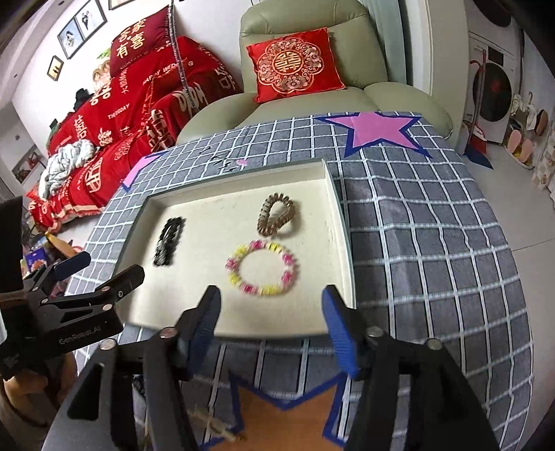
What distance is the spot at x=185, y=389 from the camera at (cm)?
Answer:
15.4 centimeters
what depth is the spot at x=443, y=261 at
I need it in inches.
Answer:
7.0 inches
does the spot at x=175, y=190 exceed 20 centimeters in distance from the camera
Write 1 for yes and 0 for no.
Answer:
1
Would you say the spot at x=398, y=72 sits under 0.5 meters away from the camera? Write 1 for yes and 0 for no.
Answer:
0
